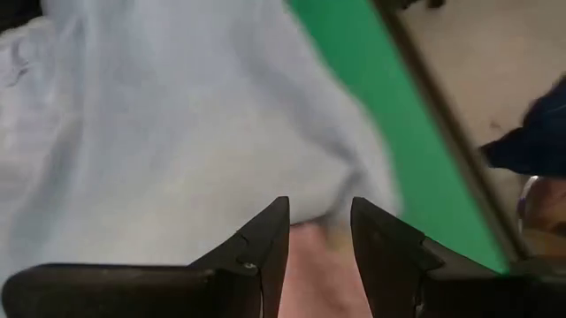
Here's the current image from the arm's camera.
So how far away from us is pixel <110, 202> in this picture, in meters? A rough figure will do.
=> About 0.24 m.
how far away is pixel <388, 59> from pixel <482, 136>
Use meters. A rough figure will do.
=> About 1.03 m.
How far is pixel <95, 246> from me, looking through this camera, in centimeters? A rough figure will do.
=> About 24 cm.
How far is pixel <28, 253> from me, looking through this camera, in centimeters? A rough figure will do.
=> About 25 cm.
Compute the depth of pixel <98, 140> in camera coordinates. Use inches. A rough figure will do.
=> About 10 in.
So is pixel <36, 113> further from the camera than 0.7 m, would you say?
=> No.
